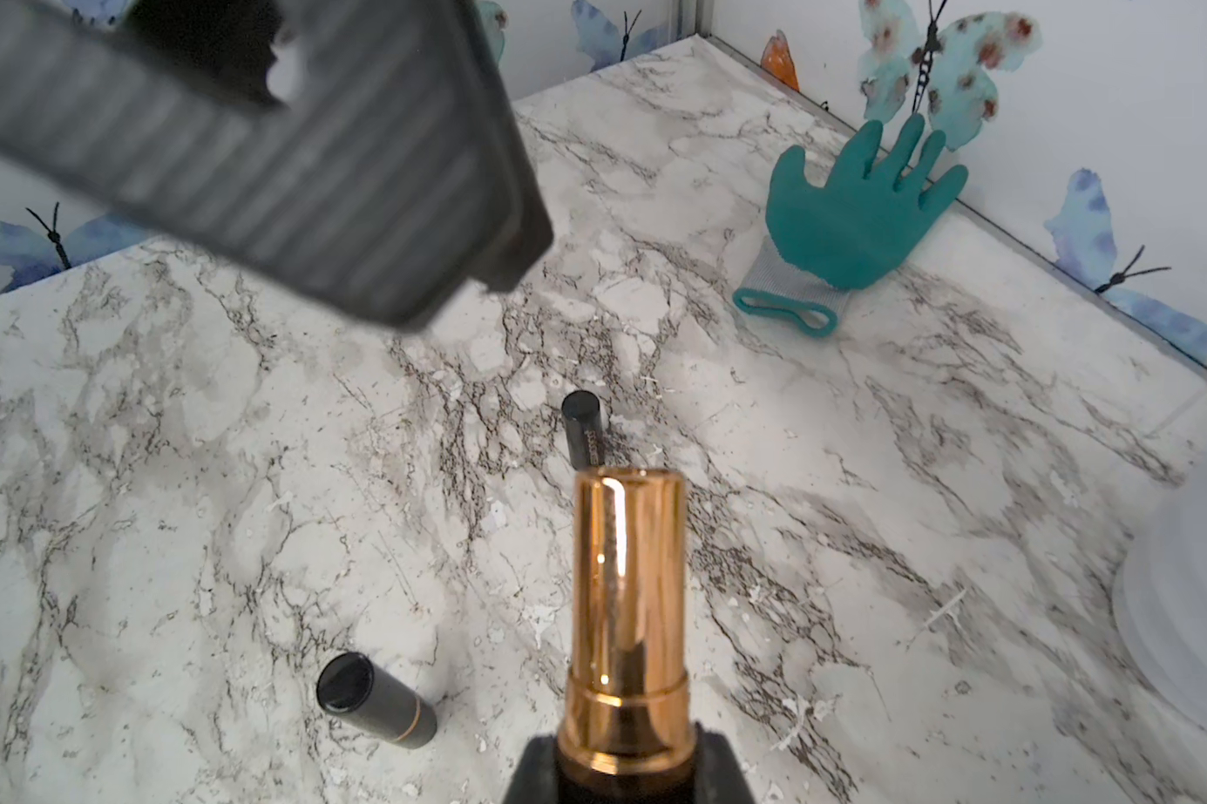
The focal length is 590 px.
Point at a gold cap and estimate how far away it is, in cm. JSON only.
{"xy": [627, 733], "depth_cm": 7.5}
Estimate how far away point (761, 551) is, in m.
0.30
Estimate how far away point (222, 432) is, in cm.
35.2
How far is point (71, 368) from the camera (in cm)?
38.3
